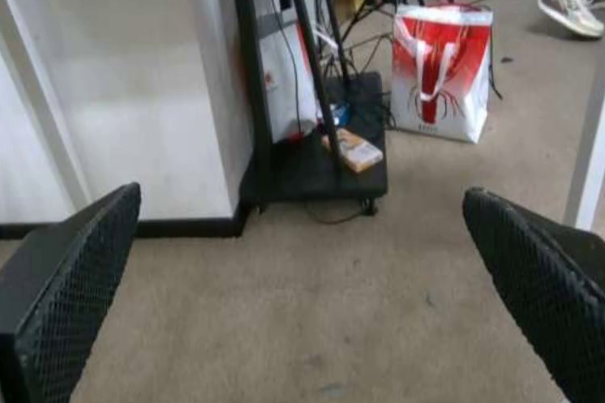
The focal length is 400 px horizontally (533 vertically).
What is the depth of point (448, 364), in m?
0.724
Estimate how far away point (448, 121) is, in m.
1.228
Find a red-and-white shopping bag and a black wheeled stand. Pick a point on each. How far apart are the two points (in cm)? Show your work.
Red-and-white shopping bag: pixel (442, 40), depth ≈ 116.1 cm
Black wheeled stand: pixel (288, 170), depth ≈ 114.4 cm
Offset across the image ≈ 54.3 cm
Depth offset = 116.1 − 114.4 = 1.7 cm
Total distance = √(offset across the image² + depth offset²) = √(54.3² + 1.7²) = 54.3 cm
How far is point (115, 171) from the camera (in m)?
1.099
